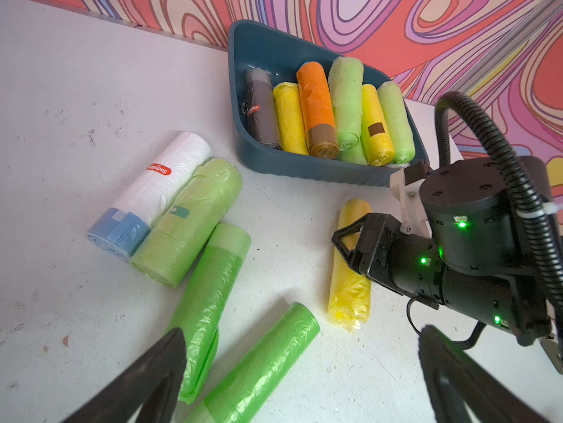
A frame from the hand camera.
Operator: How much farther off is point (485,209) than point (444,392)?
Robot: 6.2 centimeters
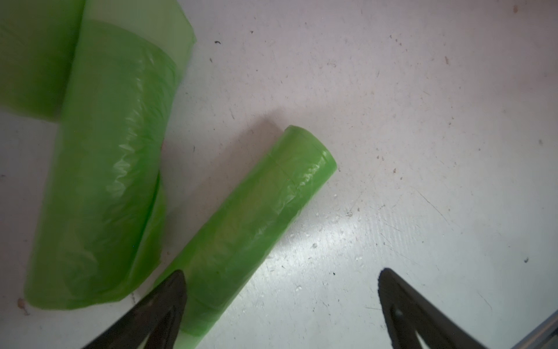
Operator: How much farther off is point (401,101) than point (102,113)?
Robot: 8.2 centimeters
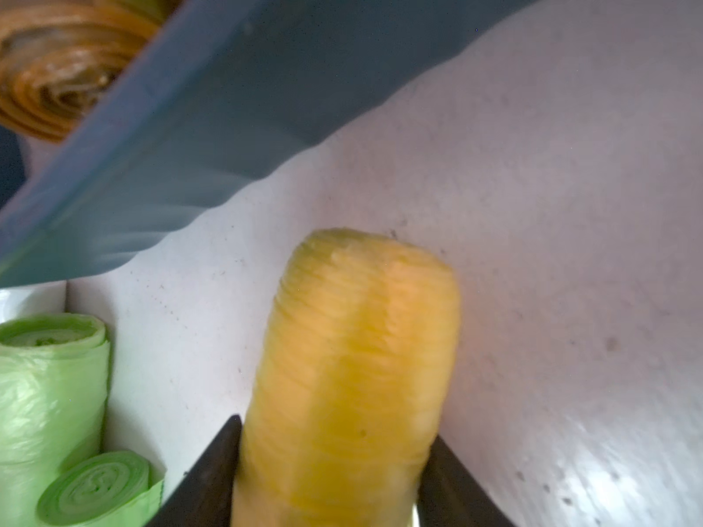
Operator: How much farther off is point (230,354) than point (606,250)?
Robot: 4.7 centimeters
